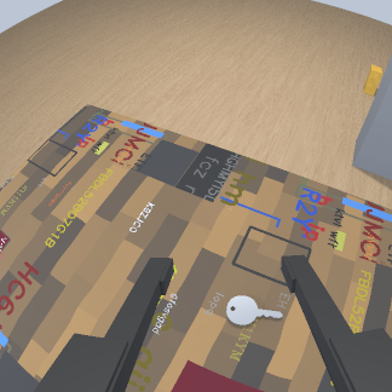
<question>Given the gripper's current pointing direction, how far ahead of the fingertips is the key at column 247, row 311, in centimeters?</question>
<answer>about 4.5 centimeters</answer>
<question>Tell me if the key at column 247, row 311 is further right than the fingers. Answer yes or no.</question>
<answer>yes</answer>
